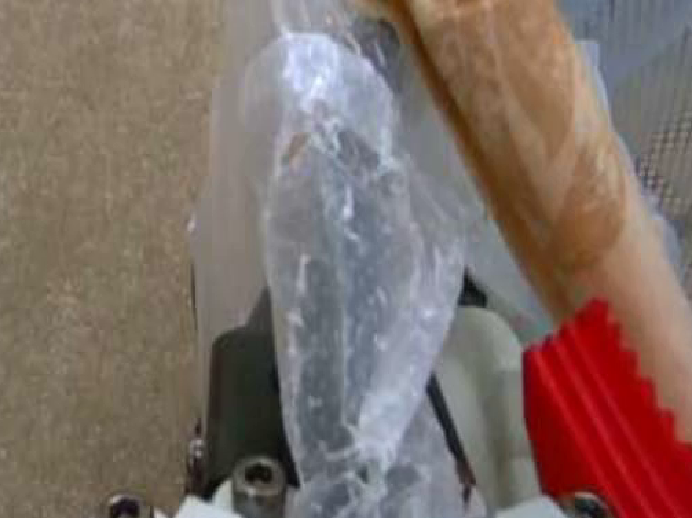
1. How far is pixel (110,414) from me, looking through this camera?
359 mm
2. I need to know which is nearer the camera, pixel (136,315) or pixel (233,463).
pixel (233,463)
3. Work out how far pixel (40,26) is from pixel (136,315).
209 mm
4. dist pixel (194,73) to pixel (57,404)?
226 mm
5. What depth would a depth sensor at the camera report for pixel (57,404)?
352 mm
